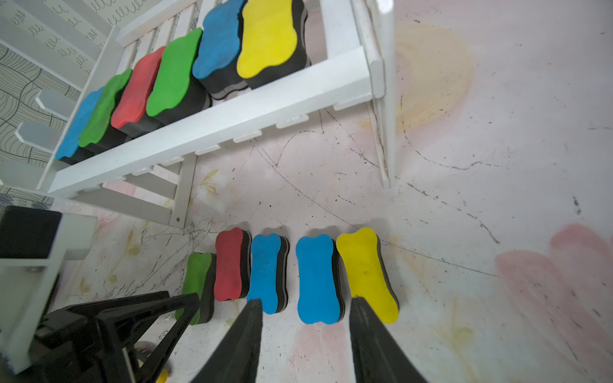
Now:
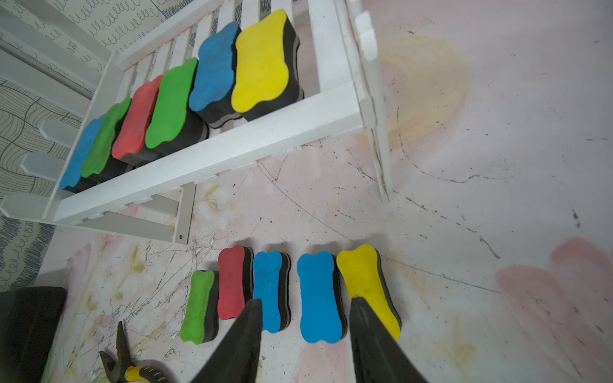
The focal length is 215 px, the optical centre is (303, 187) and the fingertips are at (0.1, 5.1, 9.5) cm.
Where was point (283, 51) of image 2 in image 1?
[292, 17]
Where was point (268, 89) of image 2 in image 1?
[275, 54]
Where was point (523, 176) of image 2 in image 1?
[525, 164]
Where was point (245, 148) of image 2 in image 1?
[250, 115]
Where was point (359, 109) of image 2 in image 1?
[369, 73]
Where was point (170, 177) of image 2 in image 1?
[171, 146]
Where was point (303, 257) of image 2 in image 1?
[302, 240]
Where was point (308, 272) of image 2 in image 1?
[307, 255]
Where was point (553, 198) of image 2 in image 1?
[554, 185]
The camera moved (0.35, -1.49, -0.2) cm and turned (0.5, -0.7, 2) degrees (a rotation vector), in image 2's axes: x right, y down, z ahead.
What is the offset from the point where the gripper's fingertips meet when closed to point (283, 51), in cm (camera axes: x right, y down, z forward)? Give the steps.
Same point in image 1: (292, 17)
Lens distortion: small
With the camera's turn undone = (292, 17) rotated by (-0.5, 0.7, -2) degrees = (289, 21)
Disparity in y = 21 - 51 = -30 px
Pixels from centre = 21 - 187 = -166 px
Depth = (focal length × move down - pixels from centre × move ahead) / disparity = (215 × (-1.49) - (-166) × (-0.2)) / (-30) = (-320.35 - 33.2) / (-30) = -353.55 / (-30) = 11.8 cm
Right of the camera ≈ -1.1 cm
Down from the camera ≈ -7.0 cm
From the fingertips = (right, down, depth) - fingertips = (-1.1, -7.0, 11.8) - (0.1, 5.1, 9.5) = (-1.2, -12.1, 2.3) cm
Between the fingers? no
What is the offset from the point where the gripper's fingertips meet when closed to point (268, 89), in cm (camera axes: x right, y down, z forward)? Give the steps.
Same point in image 1: (275, 54)
Lens distortion: small
With the camera's turn undone = (275, 54) rotated by (-0.5, 0.7, -2) degrees = (273, 58)
Disparity in y = 58 - 89 = -31 px
Pixels from centre = 58 - 187 = -129 px
Depth = (focal length × move down - pixels from centre × move ahead) / disparity = (215 × (-1.49) - (-129) × (-0.2)) / (-31) = (-320.35 - 25.8) / (-31) = -346.15 / (-31) = 11.2 cm
Right of the camera ≈ -1.8 cm
Down from the camera ≈ -4.8 cm
From the fingertips = (right, down, depth) - fingertips = (-1.8, -4.8, 11.2) - (0.1, 5.1, 9.5) = (-1.9, -9.9, 1.7) cm
Between the fingers? no
